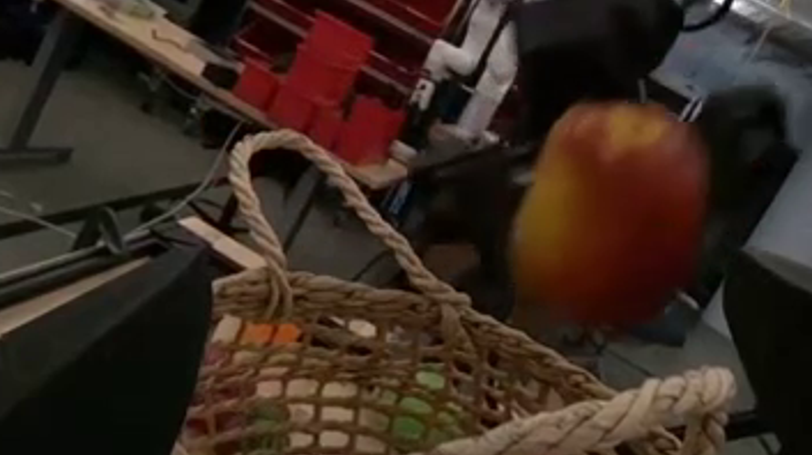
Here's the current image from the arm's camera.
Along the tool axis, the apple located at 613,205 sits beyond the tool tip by 16.0 centimetres.
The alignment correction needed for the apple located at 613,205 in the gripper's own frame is 6.4 centimetres to the right and 5.6 centimetres down.
